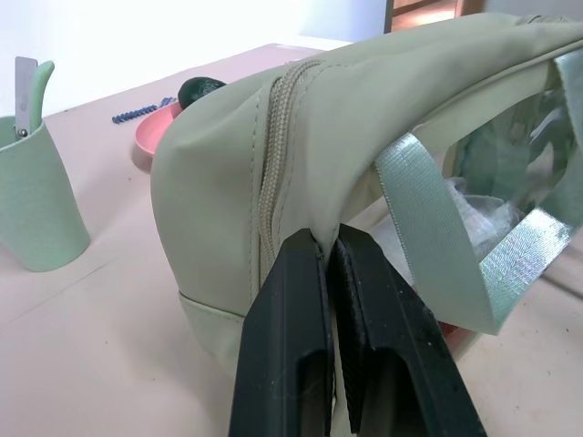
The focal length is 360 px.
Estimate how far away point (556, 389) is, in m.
0.184
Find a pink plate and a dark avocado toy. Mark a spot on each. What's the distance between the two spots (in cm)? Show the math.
Pink plate: at (150, 131), depth ~ 44.6 cm
Dark avocado toy: at (195, 88), depth ~ 44.2 cm
Gap across the image ~ 7.7 cm
Depth gap = 44.6 - 44.2 = 0.4 cm
Total distance = sqrt(gap across the image**2 + depth gap**2) = sqrt(7.7**2 + 0.4**2) = 7.7 cm
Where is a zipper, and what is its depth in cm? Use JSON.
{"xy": [284, 90], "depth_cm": 10.6}
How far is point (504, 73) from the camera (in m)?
0.138
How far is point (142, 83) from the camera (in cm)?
66.2
